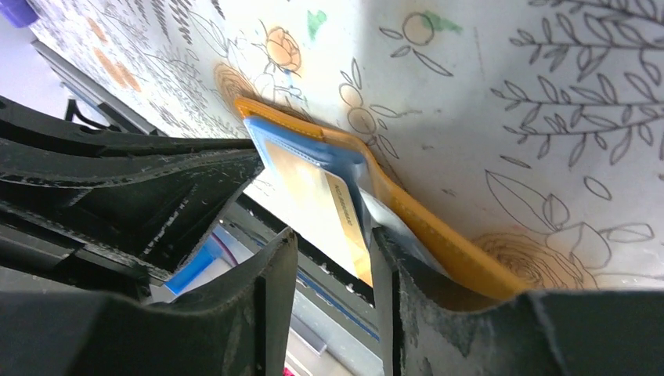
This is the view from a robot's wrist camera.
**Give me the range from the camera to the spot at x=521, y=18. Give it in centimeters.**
7 cm

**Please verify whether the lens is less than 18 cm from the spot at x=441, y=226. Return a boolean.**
true

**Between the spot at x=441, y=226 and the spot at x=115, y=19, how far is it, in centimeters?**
24 cm

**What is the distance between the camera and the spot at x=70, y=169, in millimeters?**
126 mm

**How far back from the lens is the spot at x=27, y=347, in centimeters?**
3 cm

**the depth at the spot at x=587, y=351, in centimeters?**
3 cm

